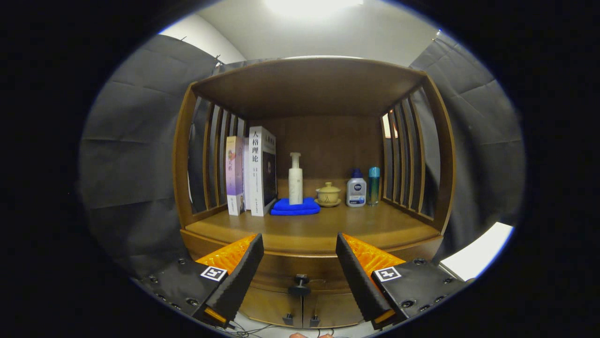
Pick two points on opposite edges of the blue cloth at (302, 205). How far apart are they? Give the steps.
Real span ≈ 12.3 cm
Opposite edges: (272, 207), (319, 205)
Span in the image = √((319 − 272)² + (207 − 205)²) = 47 px
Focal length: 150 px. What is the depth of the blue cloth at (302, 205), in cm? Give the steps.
Depth = focal length × real span ÷ span in the image = 150 × 12.3 ÷ 47 = 39.3 cm
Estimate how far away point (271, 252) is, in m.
0.21
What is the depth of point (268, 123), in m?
0.56
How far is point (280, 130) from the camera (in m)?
0.55
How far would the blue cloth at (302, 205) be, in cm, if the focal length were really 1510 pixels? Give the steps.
Depth = focal length × real span ÷ span in the image = 1510 × 12.3 ÷ 47 = 395.2 cm
